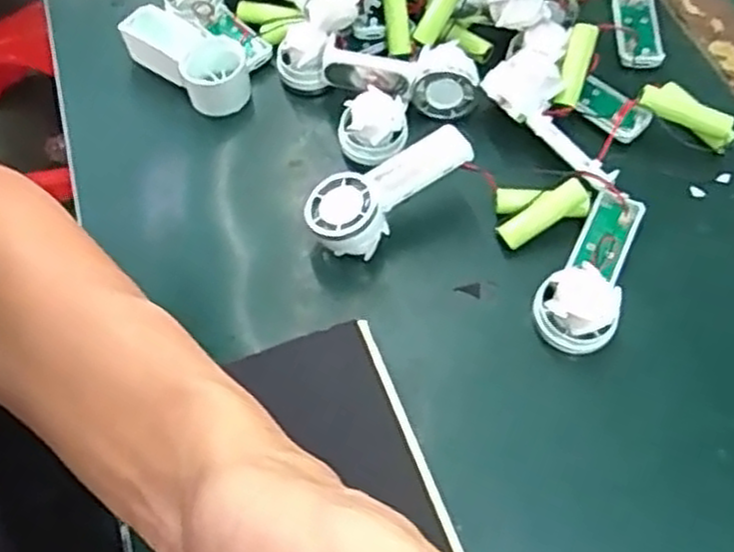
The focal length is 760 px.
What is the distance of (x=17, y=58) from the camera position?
3.303 feet

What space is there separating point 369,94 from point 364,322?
0.444ft

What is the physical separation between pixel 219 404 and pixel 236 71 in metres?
0.29

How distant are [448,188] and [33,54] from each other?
31.32 inches

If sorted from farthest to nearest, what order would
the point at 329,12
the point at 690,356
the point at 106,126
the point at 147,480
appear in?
the point at 106,126 → the point at 329,12 → the point at 690,356 → the point at 147,480

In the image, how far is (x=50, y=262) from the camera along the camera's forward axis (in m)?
0.30

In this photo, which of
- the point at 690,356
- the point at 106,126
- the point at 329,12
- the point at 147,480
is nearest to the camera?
the point at 147,480

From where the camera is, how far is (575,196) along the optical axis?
16.84 inches

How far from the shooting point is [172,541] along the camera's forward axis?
0.745 ft

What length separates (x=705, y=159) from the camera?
0.45 metres

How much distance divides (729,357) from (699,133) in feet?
0.42

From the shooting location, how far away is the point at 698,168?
0.45 meters

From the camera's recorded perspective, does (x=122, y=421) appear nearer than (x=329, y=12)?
Yes

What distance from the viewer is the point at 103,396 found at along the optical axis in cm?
25.3

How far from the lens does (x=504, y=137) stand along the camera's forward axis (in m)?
0.46

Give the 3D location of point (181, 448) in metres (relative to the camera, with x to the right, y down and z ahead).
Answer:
(-0.054, 0.049, 0.225)

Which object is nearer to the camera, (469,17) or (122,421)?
(122,421)

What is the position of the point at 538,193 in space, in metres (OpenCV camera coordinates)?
(0.096, -0.048, 0.432)

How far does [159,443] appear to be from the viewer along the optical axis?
0.764ft

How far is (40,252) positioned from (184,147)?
0.20 meters

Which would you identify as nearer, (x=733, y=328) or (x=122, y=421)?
(x=122, y=421)

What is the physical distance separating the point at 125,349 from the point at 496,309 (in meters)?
0.22

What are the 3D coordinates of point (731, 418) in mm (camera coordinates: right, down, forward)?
(177, 67, 397)
